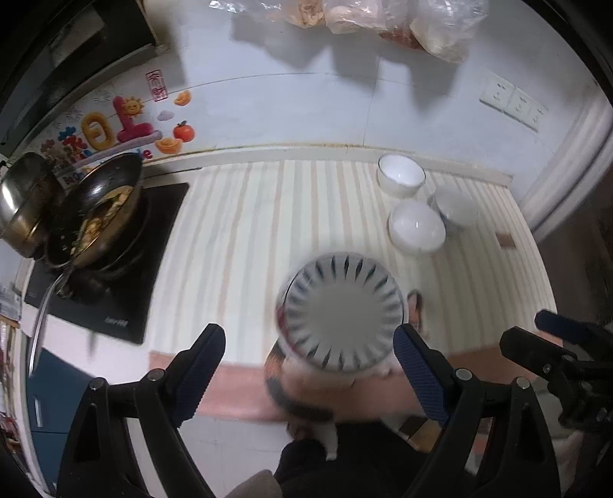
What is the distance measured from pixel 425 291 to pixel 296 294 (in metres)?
0.239

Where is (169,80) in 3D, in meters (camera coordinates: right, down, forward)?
(-0.294, -0.378, 0.324)

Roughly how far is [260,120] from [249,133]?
46 mm

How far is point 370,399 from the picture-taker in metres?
0.306

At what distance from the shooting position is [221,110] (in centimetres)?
42.2

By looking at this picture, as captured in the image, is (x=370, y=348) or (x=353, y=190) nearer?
(x=370, y=348)

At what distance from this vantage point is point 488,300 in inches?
15.12

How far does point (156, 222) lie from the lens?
0.451m

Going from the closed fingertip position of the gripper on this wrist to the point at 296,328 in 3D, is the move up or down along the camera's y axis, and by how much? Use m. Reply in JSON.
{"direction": "down", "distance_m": 0.065}

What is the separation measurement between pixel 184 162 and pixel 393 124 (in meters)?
0.533

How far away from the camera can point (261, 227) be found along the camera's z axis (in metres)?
0.452

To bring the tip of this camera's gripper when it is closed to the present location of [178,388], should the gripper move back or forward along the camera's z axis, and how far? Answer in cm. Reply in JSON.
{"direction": "back", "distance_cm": 6.8}

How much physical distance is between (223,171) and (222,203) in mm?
110

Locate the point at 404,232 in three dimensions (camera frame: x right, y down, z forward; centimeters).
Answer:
(18.4, -4.9, 42.0)

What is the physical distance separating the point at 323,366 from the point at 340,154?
474 millimetres

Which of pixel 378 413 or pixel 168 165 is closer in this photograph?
pixel 378 413

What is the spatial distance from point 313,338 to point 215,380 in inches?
6.66

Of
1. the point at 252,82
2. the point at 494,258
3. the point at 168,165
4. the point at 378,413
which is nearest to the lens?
the point at 378,413

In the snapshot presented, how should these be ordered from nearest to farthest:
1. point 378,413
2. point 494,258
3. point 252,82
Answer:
point 378,413 < point 252,82 < point 494,258

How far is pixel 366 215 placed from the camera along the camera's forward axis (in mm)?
475

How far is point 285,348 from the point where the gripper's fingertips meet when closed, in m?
0.203

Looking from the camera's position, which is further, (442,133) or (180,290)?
(442,133)

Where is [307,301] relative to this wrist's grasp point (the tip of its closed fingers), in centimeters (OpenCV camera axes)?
(0.0, 3.1, 22.8)

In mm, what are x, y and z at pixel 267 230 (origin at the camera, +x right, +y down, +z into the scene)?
(-78, -55, 449)

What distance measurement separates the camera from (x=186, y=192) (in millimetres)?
497

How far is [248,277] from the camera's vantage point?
1.315ft

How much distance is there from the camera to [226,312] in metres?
0.368
